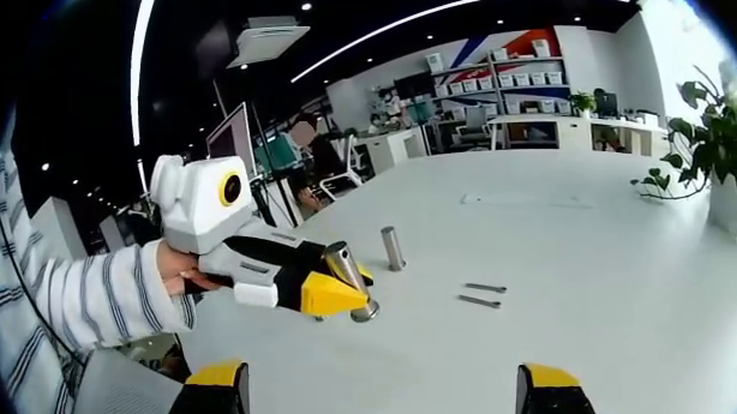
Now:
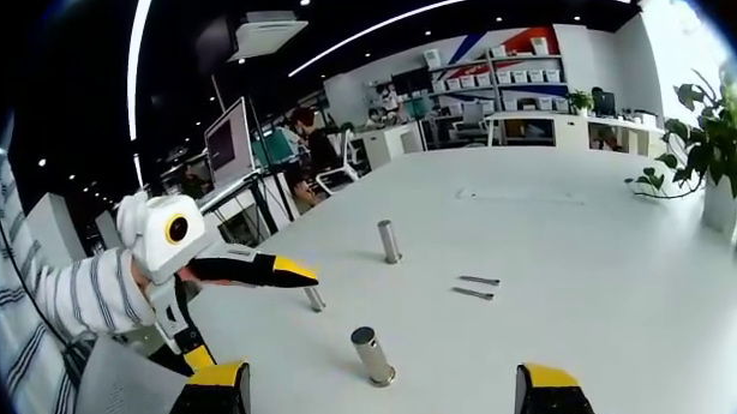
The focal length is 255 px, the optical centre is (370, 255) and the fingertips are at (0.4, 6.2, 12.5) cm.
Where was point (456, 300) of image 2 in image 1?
[462, 307]
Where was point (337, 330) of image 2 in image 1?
[340, 338]
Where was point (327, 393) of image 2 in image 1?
[327, 399]
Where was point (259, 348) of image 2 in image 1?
[259, 357]
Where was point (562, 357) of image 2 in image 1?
[564, 361]
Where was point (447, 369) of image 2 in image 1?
[452, 376]
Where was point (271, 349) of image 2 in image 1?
[272, 358]
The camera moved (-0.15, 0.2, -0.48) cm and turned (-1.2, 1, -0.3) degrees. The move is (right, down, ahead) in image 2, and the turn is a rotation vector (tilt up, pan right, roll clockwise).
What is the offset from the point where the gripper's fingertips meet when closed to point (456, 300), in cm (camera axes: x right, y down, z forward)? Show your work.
In image 1: (462, 307)
Lens distortion: small
Without the rotation = (462, 307) rotated by (1.2, -1, 0.3) degrees = (456, 302)
Parallax in y = 302 - 300 = 2 px, too small to triangulate
Depth ≈ 28.3 cm
Right of the camera ≈ 10.1 cm
Down from the camera ≈ 5.3 cm
Offset = (right, down, depth) - fingertips = (10.1, 5.3, 28.3) - (0.4, 6.2, 12.5) = (9.7, -0.9, 15.8) cm
Between the fingers? no
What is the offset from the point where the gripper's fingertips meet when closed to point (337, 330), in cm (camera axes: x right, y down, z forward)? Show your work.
In image 1: (340, 338)
Lens distortion: small
Without the rotation = (340, 338) rotated by (1.2, -1, 0.3) degrees = (335, 332)
Parallax in x = 335 - 337 = -2 px, too small to triangulate
Depth ≈ 29.5 cm
Right of the camera ≈ -3.9 cm
Down from the camera ≈ 9.0 cm
Offset = (right, down, depth) - fingertips = (-3.9, 9.0, 29.5) - (0.4, 6.2, 12.5) = (-4.3, 2.8, 17.0) cm
Between the fingers? no
